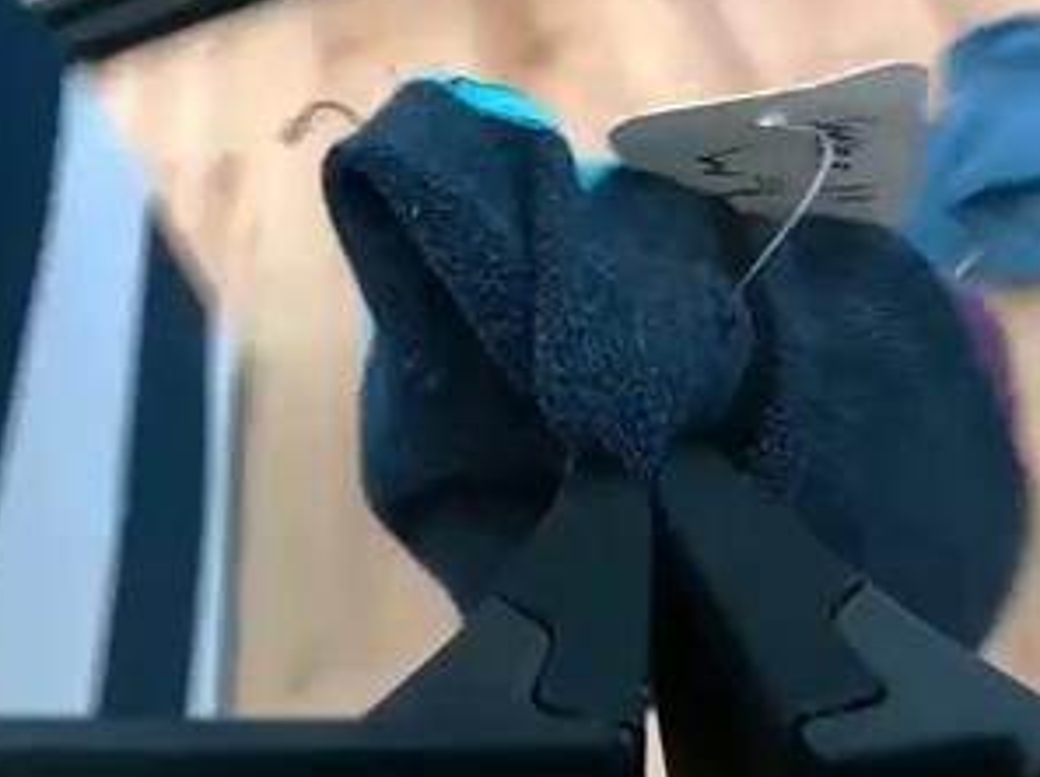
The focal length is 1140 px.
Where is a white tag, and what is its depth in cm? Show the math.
Location: (702, 141)
Edge pixels: (614, 147), (922, 147)
Size in the image = 922 - 614 = 308 px
Actual size ~ 3.6 cm
Distance from the camera = focal length * actual size / size in the image = 1140 * 3.6 / 308 = 13.3 cm
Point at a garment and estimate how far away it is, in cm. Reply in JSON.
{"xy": [579, 344], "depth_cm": 11.1}
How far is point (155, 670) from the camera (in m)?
0.374
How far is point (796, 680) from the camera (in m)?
0.063
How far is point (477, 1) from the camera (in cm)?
66.0
